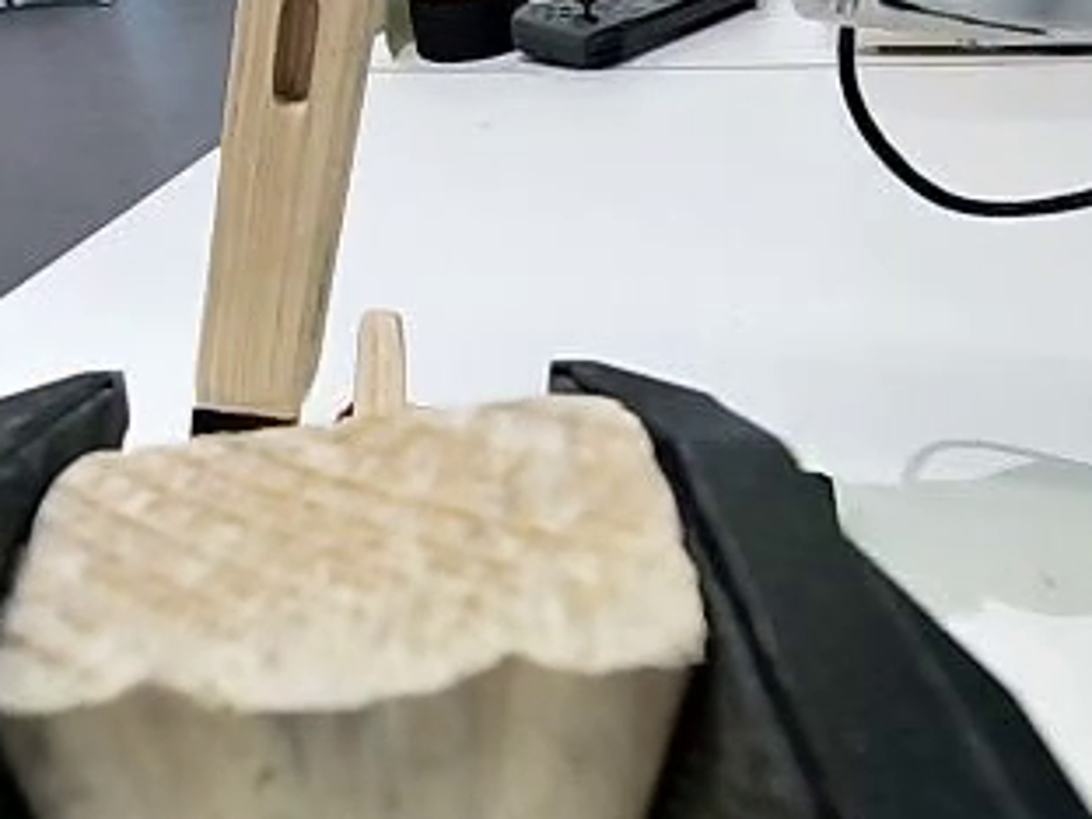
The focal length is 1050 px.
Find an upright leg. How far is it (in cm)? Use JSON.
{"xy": [348, 645], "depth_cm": 6.4}
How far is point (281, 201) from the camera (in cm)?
28.5
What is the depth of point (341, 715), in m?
0.061
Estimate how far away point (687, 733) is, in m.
0.066
